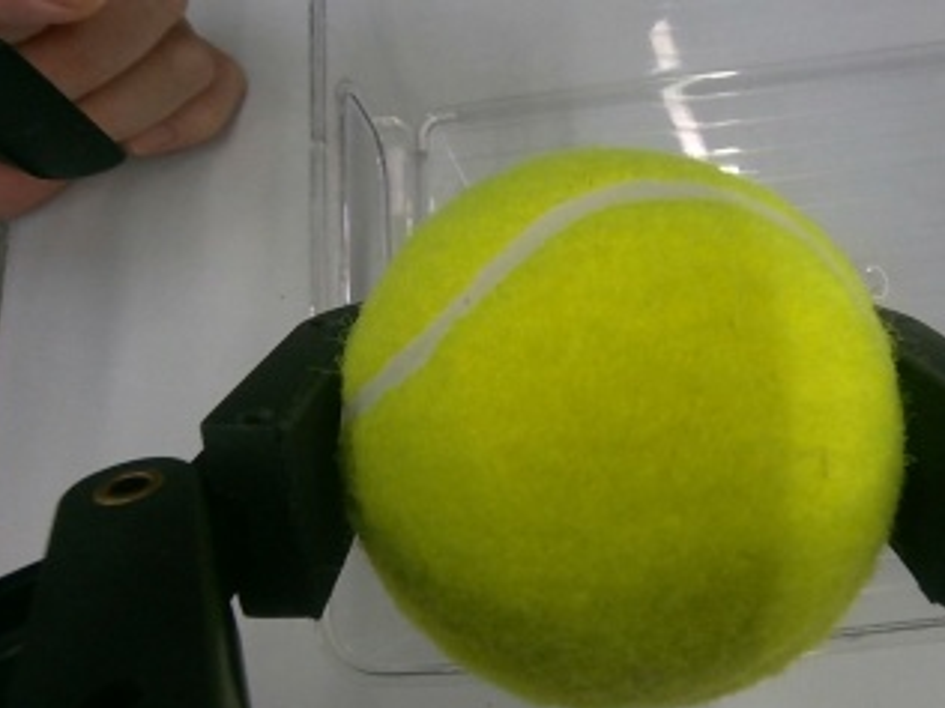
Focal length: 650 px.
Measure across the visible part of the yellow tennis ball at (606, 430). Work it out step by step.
Actual size: about 6.5 cm
Edge pixels: (345, 430), (901, 430)
Size in the image = 901 - 345 = 556 px
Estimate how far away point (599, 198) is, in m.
0.074
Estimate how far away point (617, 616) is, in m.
0.066
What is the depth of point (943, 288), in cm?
19.1
